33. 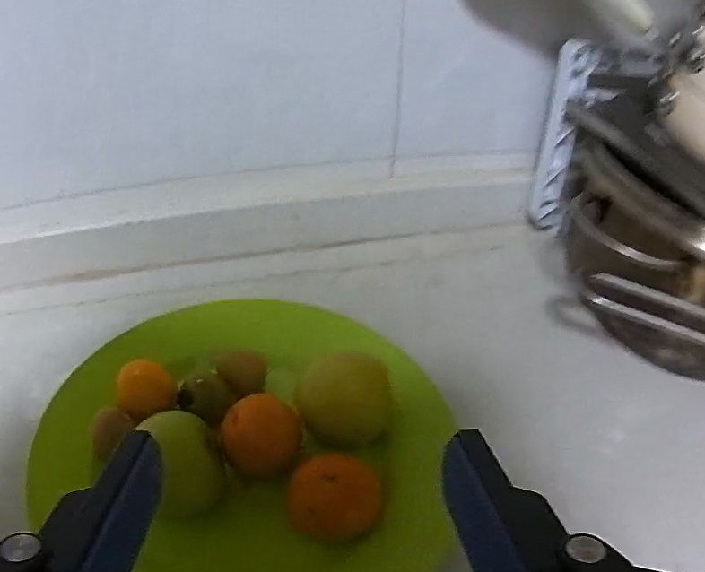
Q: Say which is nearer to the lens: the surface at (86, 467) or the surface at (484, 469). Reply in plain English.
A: Of the two, the surface at (86, 467) and the surface at (484, 469), the one nearest the camera is the surface at (484, 469).
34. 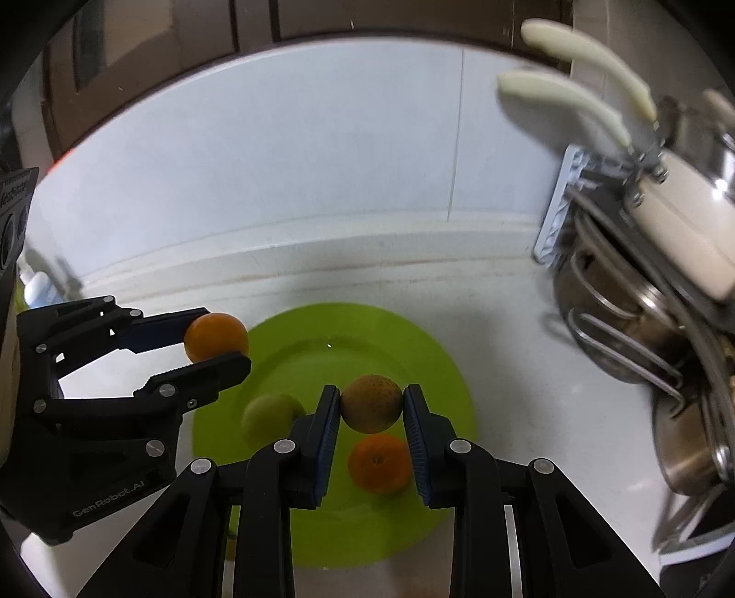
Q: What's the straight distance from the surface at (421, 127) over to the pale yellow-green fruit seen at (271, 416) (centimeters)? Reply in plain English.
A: Measured in 3D, the distance from the surface at (421, 127) to the pale yellow-green fruit seen at (271, 416) is 27.3 cm.
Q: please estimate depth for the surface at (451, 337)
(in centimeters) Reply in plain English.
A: From the look of it, the surface at (451, 337) is 26.2 cm from the camera.
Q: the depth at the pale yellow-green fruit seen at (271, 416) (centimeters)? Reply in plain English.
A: The camera is separated from the pale yellow-green fruit seen at (271, 416) by 16.5 cm.
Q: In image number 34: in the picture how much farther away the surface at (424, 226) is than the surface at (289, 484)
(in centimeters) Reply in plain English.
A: From the camera, the surface at (424, 226) is more distant than the surface at (289, 484) by 23.6 cm.
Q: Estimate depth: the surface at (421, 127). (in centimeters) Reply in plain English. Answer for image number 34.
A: The distance between the camera and the surface at (421, 127) comes out to 22.3 cm.
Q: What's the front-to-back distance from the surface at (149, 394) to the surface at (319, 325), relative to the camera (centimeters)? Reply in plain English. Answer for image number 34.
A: The camera's distance to the surface at (319, 325) is greater than its distance to the surface at (149, 394) by 17.2 cm.
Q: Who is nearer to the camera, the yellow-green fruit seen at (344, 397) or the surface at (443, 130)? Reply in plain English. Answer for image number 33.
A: Checking the yellow-green fruit seen at (344, 397) against the surface at (443, 130), the one with less depth is the yellow-green fruit seen at (344, 397).
